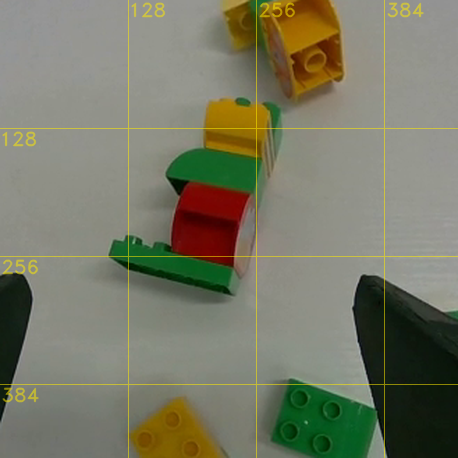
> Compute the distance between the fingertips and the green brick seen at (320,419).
14.8cm
